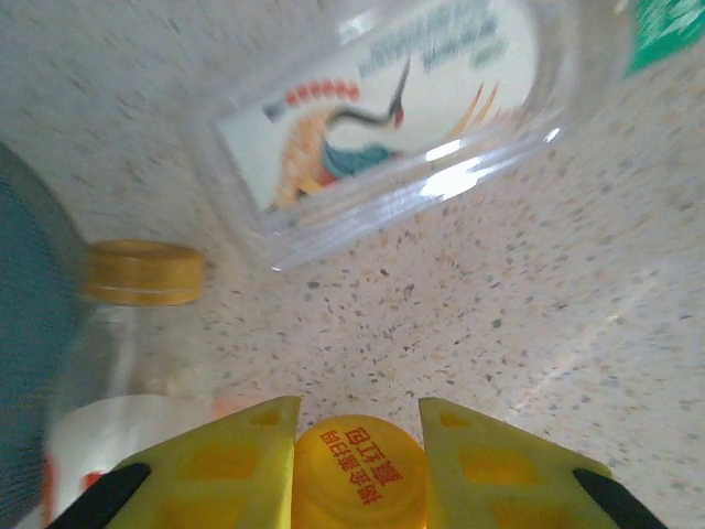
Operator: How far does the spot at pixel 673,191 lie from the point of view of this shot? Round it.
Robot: The depth is 0.15 m.
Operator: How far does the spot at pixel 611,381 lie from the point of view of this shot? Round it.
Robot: The depth is 0.16 m.
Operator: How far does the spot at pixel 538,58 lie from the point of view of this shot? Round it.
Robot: The depth is 0.10 m.
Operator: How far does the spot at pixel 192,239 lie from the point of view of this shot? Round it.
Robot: The depth is 0.18 m.
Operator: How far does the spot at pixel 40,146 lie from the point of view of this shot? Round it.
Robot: The depth is 0.18 m.
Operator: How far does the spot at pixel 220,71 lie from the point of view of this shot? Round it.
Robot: The depth is 0.16 m.
